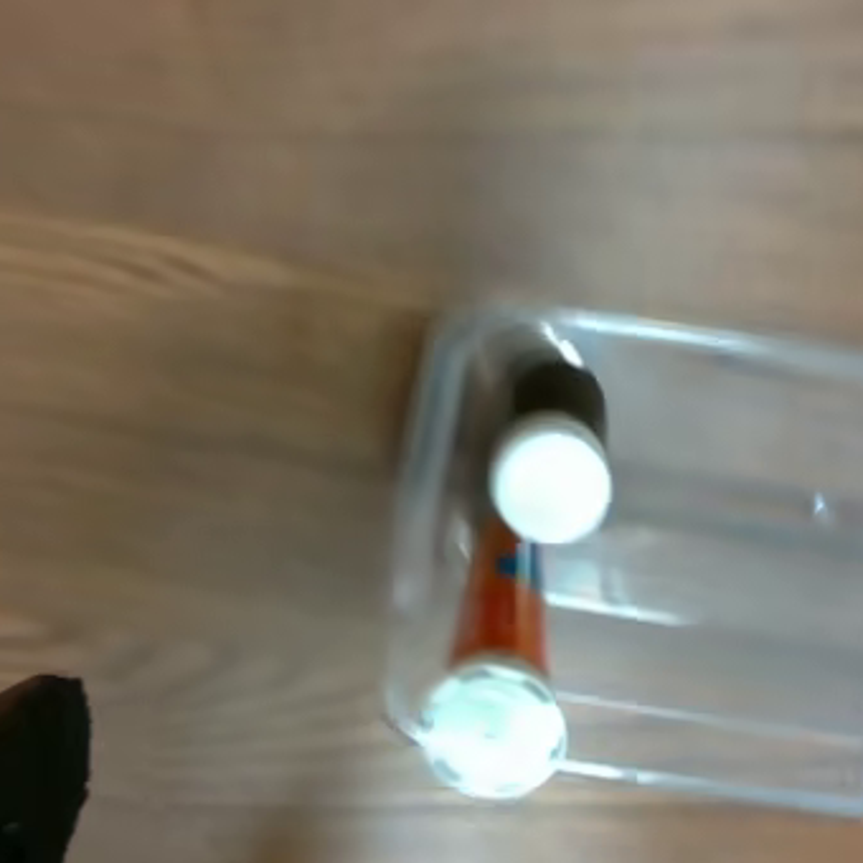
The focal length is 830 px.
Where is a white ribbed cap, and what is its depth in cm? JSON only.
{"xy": [552, 468], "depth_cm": 20.2}
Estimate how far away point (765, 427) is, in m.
0.319
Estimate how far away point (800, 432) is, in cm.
31.9
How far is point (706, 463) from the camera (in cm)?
32.2
